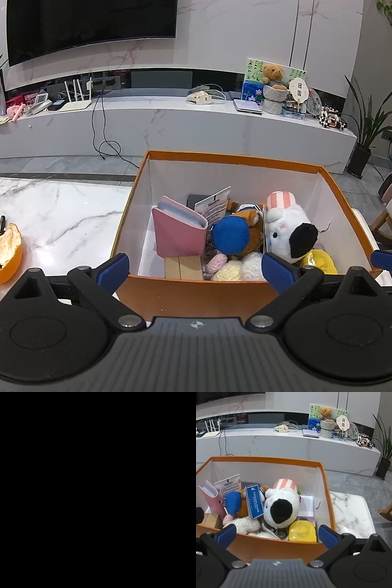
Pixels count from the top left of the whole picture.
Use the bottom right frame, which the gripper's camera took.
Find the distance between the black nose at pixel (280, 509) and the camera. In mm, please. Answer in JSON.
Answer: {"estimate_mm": 221}
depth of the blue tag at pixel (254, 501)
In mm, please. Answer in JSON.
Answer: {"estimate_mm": 237}
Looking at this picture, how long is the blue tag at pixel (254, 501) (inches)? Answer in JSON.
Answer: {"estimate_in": 2.3}
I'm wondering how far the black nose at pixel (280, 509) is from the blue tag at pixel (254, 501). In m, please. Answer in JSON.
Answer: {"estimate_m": 0.050}
